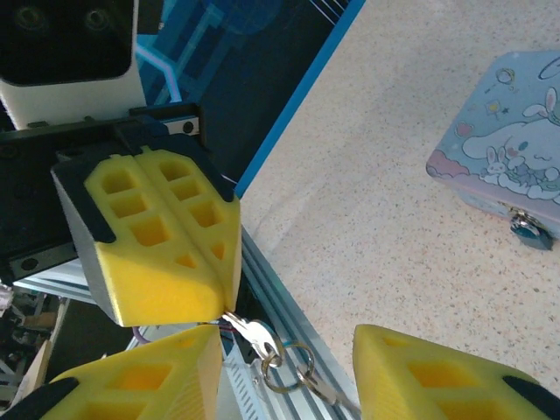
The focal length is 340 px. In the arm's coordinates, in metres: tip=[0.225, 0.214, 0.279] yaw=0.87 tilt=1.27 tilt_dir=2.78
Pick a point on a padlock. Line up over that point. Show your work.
Padlock: pixel (529, 229)
Spot straight below the gripper: right of the image
Error right in the image: about 0.039 m (measured parallel to the ground, though from here the point appears left of the landing spot)
Error up in the image: about 0.127 m
Image right, in the arm's axes = (cos(yaw), sin(yaw)) = (cos(0.87), sin(0.87)) = (0.645, 0.764)
Image up, in the arm's axes = (-sin(yaw), cos(yaw)) = (-0.764, 0.645)
Move = error right * image right + error up * image up = 0.039 * (0.645, 0.764) + 0.127 * (-0.764, 0.645) = (-0.072, 0.112) m
New position = tip + move = (0.225, 0.214) + (-0.072, 0.112) = (0.153, 0.326) m
Length of the move = sqrt((-0.072)^2 + 0.112^2) = 0.133 m
Lined up already (within 0.02 m)? 0.133 >= 0.02, so no
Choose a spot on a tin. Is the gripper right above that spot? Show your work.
Tin: pixel (512, 149)
Spot straight below the gripper: right of the image
Error right in the image: about 0.059 m (measured parallel to the ground, though from here the point appears left of the landing spot)
Error up in the image: about 0.174 m
Image right, in the arm's axes = (cos(yaw), sin(yaw)) = (cos(0.87), sin(0.87)) = (0.645, 0.764)
Image up, in the arm's axes = (-sin(yaw), cos(yaw)) = (-0.764, 0.645)
Move = error right * image right + error up * image up = 0.059 * (0.645, 0.764) + 0.174 * (-0.764, 0.645) = (-0.095, 0.157) m
New position = tip + move = (0.225, 0.214) + (-0.095, 0.157) = (0.130, 0.371) m
Length of the move = sqrt((-0.095)^2 + 0.157^2) = 0.184 m
Lined up (within 0.02 m)? 0.184 >= 0.02, so no
